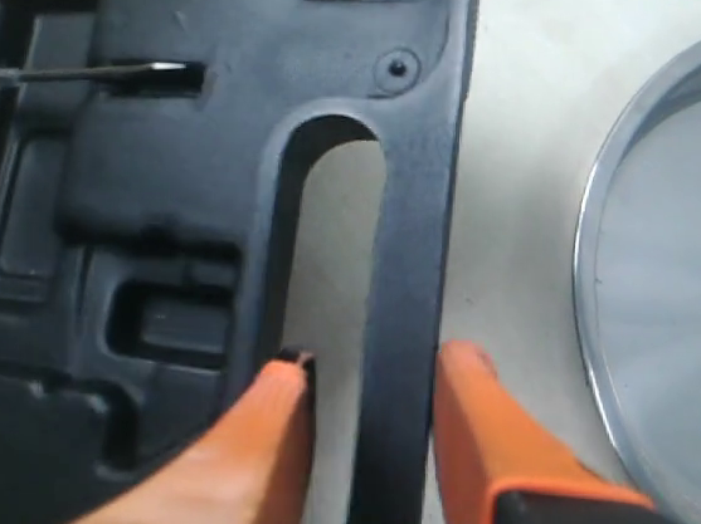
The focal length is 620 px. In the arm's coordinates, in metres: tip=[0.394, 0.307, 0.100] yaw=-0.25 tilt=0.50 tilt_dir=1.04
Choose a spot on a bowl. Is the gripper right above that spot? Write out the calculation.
Bowl: pixel (684, 303)
Where the gripper would land: (376, 390)
Gap right in the picture ≈ 0.153 m
Gap up in the picture ≈ 0.018 m
Picture right, in the arm's axes = (cos(yaw), sin(yaw)) = (cos(-0.25), sin(-0.25)) = (0.969, -0.247)
Picture up, in the arm's axes = (-sin(yaw), cos(yaw)) = (0.247, 0.969)
Move = gap right × picture right + gap up × picture up = 0.153 × (0.969, -0.247) + 0.018 × (0.247, 0.969) = (0.153, -0.020) m
Goal = tip + move = (0.394, 0.307) + (0.153, -0.020) = (0.547, 0.287) m
Distance to move = √(0.153² + (-0.020)²) = 0.154 m
Lined up (within 0.02 m)? 0.154 ≥ 0.02, so no
